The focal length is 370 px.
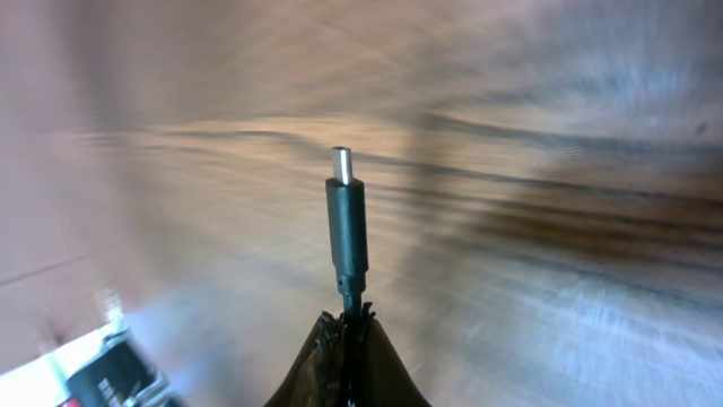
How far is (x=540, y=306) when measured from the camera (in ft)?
0.33

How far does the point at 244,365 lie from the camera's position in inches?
11.73

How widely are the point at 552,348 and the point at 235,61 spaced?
16.0 cm

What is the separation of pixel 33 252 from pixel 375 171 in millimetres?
770

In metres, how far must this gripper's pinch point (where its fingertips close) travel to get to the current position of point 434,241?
0.04

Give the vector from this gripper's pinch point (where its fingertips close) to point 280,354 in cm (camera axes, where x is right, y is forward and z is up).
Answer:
(-5.0, 14.2, -6.4)

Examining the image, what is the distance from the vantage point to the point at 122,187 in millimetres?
371

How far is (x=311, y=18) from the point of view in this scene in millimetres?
122

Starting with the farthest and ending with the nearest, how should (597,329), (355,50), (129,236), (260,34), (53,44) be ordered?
(129,236) > (53,44) > (260,34) > (355,50) > (597,329)

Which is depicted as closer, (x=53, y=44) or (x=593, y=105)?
(x=593, y=105)

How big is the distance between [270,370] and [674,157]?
0.26m

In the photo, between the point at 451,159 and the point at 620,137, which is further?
the point at 451,159

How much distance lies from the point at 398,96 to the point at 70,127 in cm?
50.9

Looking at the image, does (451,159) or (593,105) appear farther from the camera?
(451,159)

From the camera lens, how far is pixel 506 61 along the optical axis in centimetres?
8.5

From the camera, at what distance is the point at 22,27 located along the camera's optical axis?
446 millimetres

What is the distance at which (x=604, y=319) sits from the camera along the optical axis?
0.09 meters

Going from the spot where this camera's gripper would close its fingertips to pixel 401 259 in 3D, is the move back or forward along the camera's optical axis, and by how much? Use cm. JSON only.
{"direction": "forward", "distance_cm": 3.6}

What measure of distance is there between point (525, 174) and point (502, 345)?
56mm

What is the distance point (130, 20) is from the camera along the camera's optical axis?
0.22 meters

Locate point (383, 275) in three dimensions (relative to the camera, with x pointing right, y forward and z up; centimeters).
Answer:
(1.0, 14.0, -2.8)

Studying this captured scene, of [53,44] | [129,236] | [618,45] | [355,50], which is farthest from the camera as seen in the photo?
[129,236]

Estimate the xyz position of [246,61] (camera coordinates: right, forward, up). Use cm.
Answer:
(-4.7, 15.4, 5.9)

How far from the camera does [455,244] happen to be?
0.11m

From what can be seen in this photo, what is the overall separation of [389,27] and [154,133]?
0.22 metres

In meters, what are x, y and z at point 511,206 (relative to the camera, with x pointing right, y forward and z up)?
(0.040, 0.096, -0.001)

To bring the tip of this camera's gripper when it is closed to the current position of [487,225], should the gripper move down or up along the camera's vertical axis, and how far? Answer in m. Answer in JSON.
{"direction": "up", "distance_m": 0.028}
